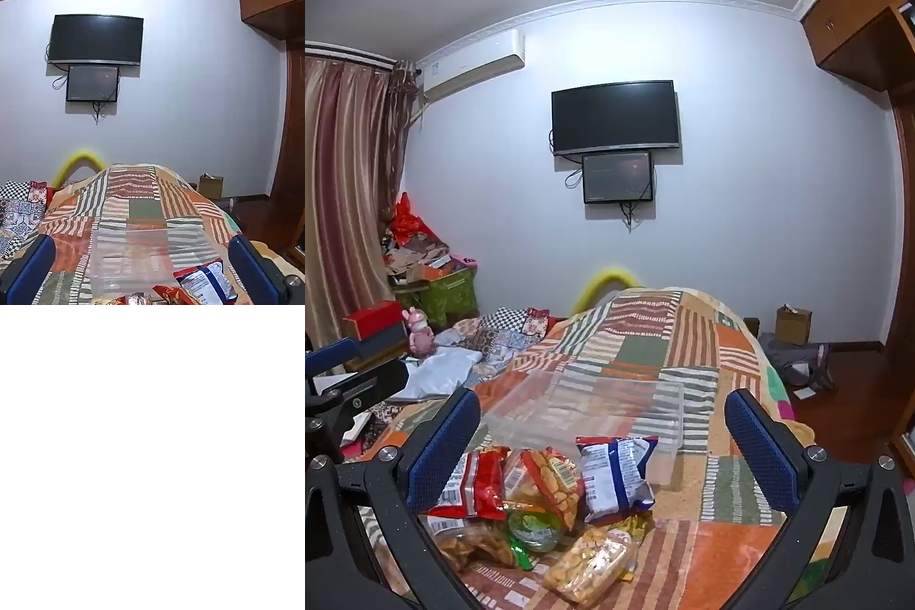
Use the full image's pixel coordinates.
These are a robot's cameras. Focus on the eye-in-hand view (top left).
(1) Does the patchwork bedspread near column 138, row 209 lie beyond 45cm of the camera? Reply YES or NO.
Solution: YES
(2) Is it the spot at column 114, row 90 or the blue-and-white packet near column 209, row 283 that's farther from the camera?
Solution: The spot at column 114, row 90
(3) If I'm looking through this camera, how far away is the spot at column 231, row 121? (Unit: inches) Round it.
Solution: 78in
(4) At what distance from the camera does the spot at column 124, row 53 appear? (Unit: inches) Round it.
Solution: 60in
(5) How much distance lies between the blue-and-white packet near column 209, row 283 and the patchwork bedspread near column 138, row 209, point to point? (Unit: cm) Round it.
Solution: 42cm
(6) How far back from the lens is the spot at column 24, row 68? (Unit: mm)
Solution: 1376mm
